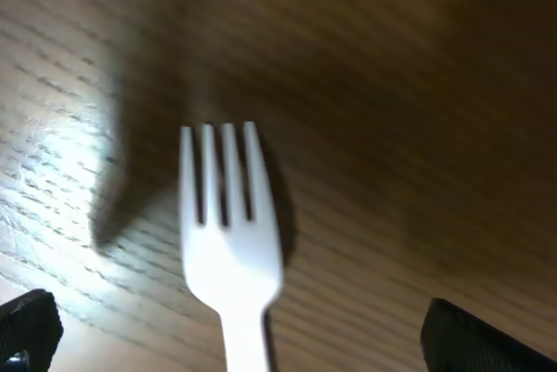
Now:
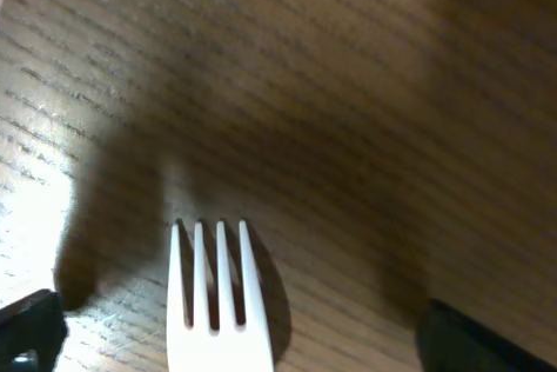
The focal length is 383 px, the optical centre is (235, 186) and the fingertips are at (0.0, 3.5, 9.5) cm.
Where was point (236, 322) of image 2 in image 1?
[245, 217]
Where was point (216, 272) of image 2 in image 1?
[225, 172]
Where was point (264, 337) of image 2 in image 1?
[272, 231]
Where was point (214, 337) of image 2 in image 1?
[225, 234]
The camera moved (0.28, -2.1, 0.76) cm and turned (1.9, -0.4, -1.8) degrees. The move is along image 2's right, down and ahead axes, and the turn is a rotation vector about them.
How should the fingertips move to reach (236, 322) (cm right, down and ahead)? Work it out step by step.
Match in image 1: (245, 217)
Lens distortion: small
With the camera's turn undone = (245, 217) rotated by (-1.9, 0.4, 1.8) degrees = (247, 230)
Disparity in y = 230 − 322 = -92 px
Pixels from centre = 230 − 186 = 44 px
Depth = (focal length × move down − pixels from centre × move ahead) ÷ disparity = (383 × (-2.1) − 44 × 0.76) ÷ (-92) = (-804.3 − 33.44) ÷ (-92) = -837.74 ÷ (-92) = 9.1 cm
Right of the camera = (x − centre x) × depth ÷ focal length = (236 − 235) × 9.1 ÷ 383 = 0.0 cm
Down from the camera = (y − centre y) × depth ÷ focal length = (322 − 186) × 9.1 ÷ 383 = 3.2 cm
From the fingertips = (right, down, depth) − fingertips = (0.0, 3.2, 9.1) − (0.0, 3.5, 9.5) = (0.0, -0.3, -0.4) cm
Would the fingertips close on that exact spot? yes
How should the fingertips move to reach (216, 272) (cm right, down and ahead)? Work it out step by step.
Match in image 1: (225, 172)
Lens distortion: small
With the camera's turn undone = (225, 172) rotated by (-1.9, 0.4, 1.8) degrees = (228, 184)
Disparity in y = 184 − 272 = -88 px
Pixels from centre = 184 − 186 = -2 px
Depth = (focal length × move down − pixels from centre × move ahead) ÷ disparity = (383 × (-2.1) − (-2) × 0.76) ÷ (-88) = (-804.3 − (-1.52)) ÷ (-88) = -802.78 ÷ (-88) = 9.1 cm
Right of the camera = (x − centre x) × depth ÷ focal length = (216 − 235) × 9.1 ÷ 383 = -0.5 cm
Down from the camera = (y − centre y) × depth ÷ focal length = (272 − 186) × 9.1 ÷ 383 = 2.0 cm
From the fingertips = (right, down, depth) − fingertips = (-0.5, 2.0, 9.1) − (0.0, 3.5, 9.5) = (-0.5, -1.5, -0.4) cm
Would the fingertips close on that exact spot? maybe
